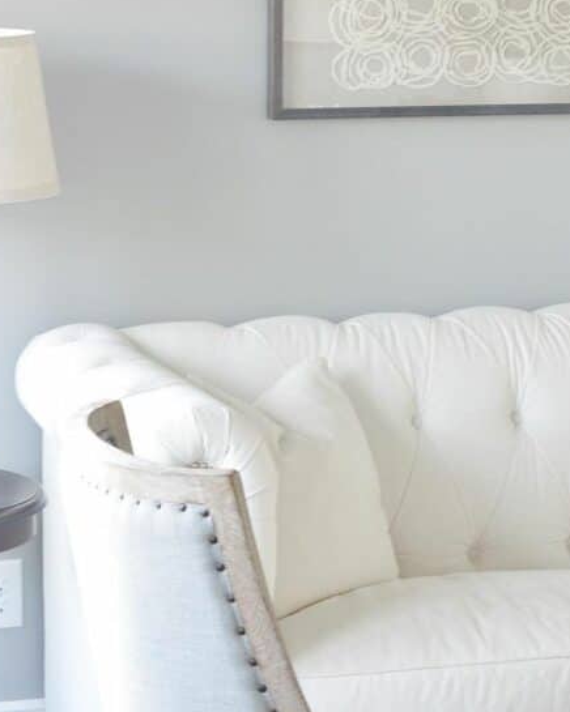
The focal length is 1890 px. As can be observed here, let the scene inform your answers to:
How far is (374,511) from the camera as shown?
317cm

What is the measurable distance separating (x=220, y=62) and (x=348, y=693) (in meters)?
1.27

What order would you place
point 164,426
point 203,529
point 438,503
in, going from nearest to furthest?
1. point 203,529
2. point 164,426
3. point 438,503

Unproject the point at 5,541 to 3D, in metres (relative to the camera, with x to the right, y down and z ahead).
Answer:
(-0.43, 0.29, 2.90)

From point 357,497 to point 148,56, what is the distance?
2.98 feet

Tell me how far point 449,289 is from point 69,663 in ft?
3.38

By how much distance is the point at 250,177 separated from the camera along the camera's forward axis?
138 inches

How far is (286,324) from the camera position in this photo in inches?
135

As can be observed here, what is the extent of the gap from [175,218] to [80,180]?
0.63 feet

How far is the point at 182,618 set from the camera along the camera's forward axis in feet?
5.88

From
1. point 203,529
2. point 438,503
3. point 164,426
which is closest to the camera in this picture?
point 203,529

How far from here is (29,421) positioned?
11.3 feet

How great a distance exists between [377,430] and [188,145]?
2.07 feet

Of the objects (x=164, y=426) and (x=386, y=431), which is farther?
(x=386, y=431)

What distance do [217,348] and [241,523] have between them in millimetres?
1603

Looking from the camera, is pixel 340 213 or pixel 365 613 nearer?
pixel 365 613

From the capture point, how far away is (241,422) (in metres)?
2.80

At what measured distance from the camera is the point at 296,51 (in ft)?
11.4

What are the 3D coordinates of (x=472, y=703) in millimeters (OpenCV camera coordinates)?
(279, 517, 2796)

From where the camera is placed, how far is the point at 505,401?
344cm

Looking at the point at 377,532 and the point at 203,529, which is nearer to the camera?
the point at 203,529

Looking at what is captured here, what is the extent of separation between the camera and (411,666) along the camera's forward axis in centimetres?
280

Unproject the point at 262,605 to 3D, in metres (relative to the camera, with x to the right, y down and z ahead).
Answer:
(-0.02, 0.23, 1.76)
